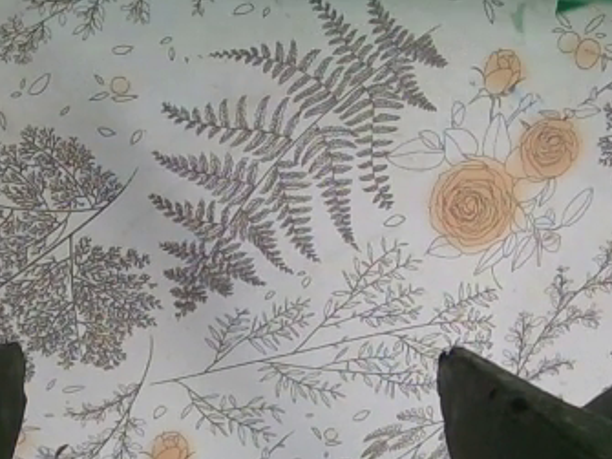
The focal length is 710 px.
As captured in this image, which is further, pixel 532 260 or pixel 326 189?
pixel 532 260

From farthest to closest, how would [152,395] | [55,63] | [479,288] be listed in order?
[479,288]
[152,395]
[55,63]

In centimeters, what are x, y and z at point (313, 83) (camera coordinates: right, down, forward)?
(0.2, -6.0, 30.1)

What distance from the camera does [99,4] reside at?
281 mm

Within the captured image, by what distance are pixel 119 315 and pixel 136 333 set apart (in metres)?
0.011

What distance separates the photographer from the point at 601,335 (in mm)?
342

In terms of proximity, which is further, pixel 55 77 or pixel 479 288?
pixel 479 288

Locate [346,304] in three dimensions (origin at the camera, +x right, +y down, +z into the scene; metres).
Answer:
(0.017, 0.033, 0.317)

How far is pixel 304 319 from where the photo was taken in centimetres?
31.4

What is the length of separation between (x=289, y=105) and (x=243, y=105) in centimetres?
1.9

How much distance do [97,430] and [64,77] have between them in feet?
0.497

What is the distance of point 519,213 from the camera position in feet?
1.070

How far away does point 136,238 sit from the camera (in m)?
0.295

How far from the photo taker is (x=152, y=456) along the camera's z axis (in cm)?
31.0

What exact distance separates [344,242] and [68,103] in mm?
129

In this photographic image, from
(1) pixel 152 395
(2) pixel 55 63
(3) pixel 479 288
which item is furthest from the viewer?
(3) pixel 479 288

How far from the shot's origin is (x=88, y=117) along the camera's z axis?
28.5 cm

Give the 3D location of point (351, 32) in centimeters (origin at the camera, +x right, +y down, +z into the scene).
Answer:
(1.8, -8.1, 30.1)

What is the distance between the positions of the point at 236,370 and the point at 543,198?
15.6 centimetres

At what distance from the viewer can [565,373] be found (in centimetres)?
34.2

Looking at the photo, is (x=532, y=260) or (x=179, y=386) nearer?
(x=179, y=386)

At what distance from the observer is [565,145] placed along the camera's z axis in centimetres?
32.6

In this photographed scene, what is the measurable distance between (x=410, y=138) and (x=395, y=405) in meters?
0.120
